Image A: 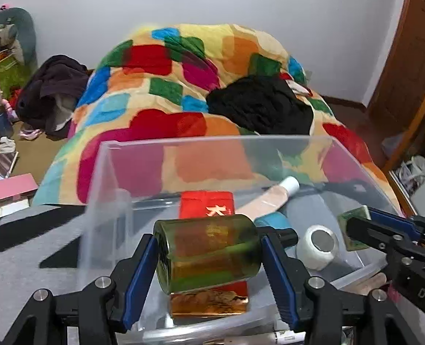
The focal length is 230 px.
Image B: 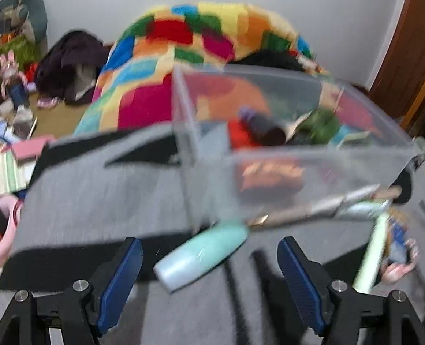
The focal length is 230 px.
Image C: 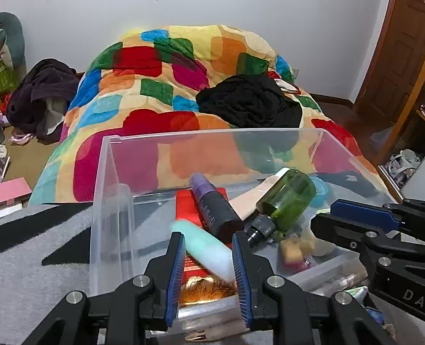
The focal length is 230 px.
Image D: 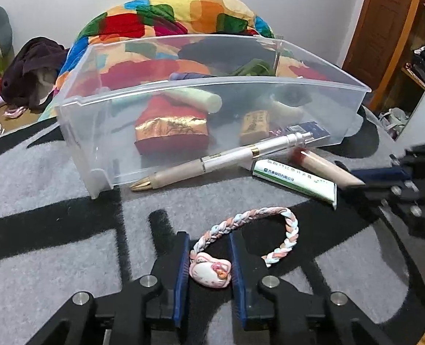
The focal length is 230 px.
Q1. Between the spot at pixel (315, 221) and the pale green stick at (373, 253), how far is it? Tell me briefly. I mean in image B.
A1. Close to 6.4 cm.

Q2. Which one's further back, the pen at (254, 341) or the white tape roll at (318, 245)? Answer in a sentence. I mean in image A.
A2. The more distant is the white tape roll.

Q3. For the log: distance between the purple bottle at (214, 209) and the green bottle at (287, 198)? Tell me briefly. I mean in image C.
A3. Straight line: 7.0 cm.

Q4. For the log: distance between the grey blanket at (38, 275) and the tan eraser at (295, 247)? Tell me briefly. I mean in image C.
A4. Close to 23.3 cm.

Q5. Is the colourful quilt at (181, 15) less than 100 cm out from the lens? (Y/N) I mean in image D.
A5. Y.

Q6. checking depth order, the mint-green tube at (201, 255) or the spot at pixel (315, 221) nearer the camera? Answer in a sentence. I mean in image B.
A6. The closer one is the mint-green tube at (201, 255).

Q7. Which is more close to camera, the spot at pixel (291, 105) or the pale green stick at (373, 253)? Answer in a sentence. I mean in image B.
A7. The pale green stick at (373, 253) is closer.

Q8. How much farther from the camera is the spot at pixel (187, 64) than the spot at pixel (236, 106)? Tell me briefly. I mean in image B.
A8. Estimated 31.5 cm.

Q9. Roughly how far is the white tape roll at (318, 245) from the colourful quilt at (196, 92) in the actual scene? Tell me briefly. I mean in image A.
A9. ~58.5 cm

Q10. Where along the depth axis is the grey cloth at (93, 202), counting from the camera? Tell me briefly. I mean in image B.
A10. 17.2 cm.

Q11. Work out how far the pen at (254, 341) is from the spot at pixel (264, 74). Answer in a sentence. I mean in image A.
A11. I'd say 81.7 cm.

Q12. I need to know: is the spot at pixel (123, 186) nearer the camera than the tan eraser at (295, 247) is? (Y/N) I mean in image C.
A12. N.

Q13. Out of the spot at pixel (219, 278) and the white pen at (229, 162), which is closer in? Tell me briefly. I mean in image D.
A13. The spot at pixel (219, 278), I think.

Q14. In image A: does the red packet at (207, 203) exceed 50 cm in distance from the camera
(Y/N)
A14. N.

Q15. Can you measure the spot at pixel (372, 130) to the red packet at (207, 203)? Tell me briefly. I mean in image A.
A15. Close to 222.2 cm.

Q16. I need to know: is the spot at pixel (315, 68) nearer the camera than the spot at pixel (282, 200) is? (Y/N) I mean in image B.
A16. N.

